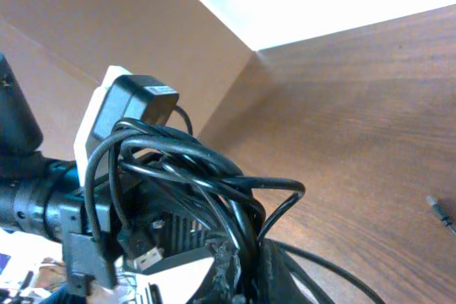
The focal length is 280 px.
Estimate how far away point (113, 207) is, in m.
0.15
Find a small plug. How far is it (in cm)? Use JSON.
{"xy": [441, 214], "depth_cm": 28.5}
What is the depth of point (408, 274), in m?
0.28
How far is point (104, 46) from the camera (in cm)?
78.2
